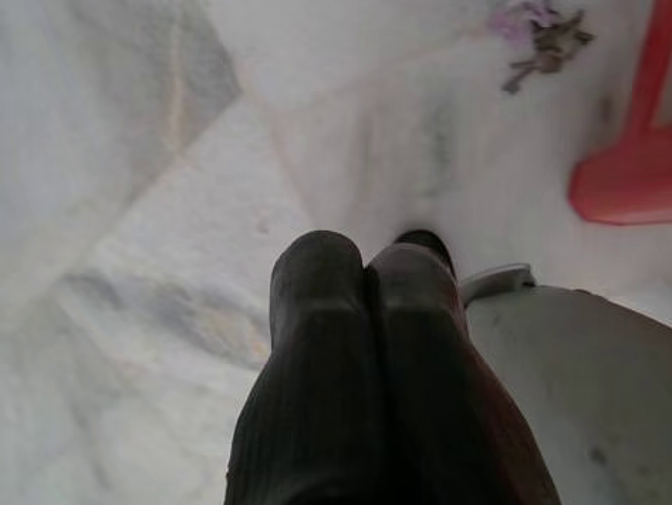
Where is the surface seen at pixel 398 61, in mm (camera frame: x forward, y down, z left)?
(625, -206, -67)

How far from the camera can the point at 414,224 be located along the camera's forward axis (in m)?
0.64

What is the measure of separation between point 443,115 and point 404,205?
0.10m

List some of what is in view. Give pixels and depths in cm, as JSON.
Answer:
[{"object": "marble floor", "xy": [74, 124], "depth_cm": 69.2}, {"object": "purple tag", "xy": [517, 23], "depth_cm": 59.9}]

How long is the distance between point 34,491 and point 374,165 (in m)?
0.62

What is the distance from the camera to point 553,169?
2.012 ft

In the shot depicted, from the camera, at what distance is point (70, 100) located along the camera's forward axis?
689 mm

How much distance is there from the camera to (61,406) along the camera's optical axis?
2.419 feet

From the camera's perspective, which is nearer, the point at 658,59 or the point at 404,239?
the point at 658,59

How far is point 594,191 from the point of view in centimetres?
55.3

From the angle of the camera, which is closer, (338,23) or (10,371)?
(338,23)

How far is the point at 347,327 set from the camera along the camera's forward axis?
69 millimetres

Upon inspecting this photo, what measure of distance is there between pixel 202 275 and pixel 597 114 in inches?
18.48

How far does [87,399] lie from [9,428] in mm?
132

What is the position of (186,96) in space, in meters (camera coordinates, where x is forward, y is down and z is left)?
(0.665, -0.182, 0.174)

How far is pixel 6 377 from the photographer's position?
0.75 meters

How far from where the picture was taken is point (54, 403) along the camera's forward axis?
738 millimetres
